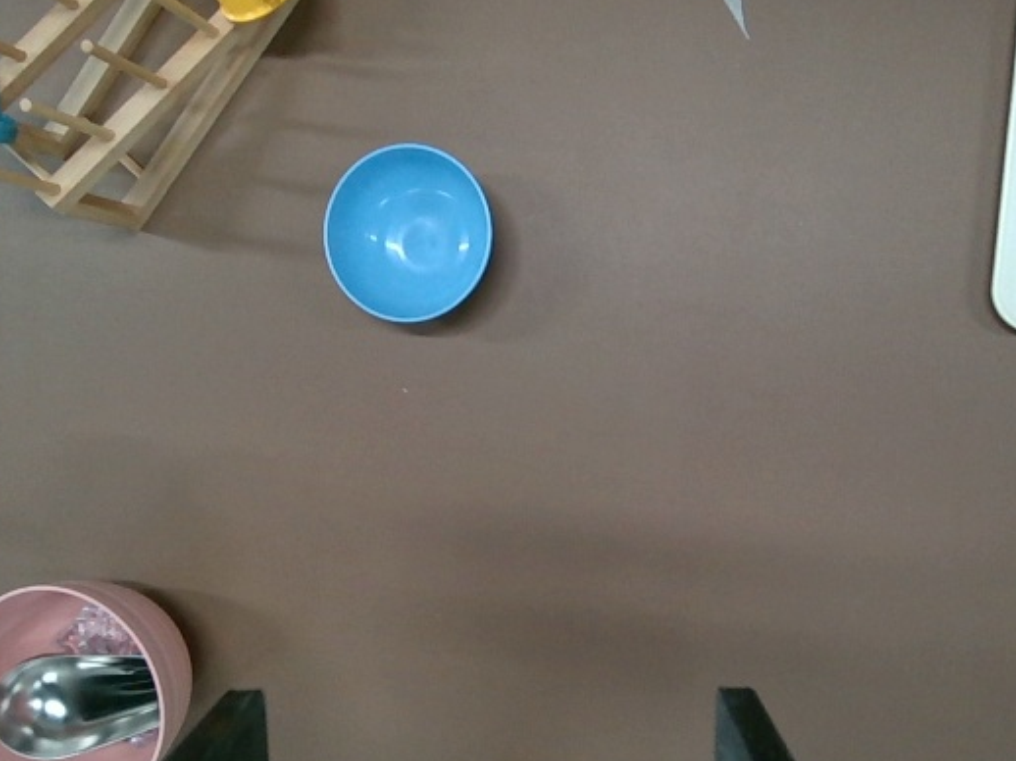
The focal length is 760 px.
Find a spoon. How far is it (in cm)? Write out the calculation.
Position in the image: (57, 707)
Opposite edges: (33, 659), (33, 758)
Size in pixels = 758 - 659 = 99 px
True size ≈ 8.3 cm
Depth = focal length * true size / size in pixels = 760 * 8.3 / 99 = 63.7 cm
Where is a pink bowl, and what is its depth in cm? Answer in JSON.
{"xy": [18, 628], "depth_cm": 67.8}
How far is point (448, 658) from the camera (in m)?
0.66
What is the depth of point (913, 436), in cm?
58.0
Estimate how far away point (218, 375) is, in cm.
67.4
